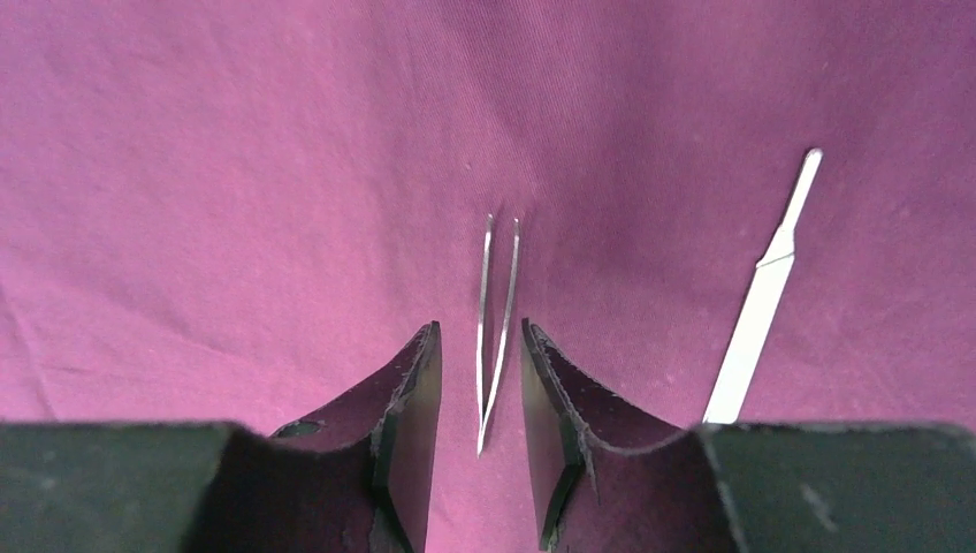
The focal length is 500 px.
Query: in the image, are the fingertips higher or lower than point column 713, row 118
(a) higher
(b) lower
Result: (b) lower
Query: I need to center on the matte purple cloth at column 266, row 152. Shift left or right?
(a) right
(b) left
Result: (b) left
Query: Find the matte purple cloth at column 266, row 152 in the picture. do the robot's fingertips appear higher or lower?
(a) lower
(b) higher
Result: (a) lower
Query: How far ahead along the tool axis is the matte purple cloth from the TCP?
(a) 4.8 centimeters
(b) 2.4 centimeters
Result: (a) 4.8 centimeters
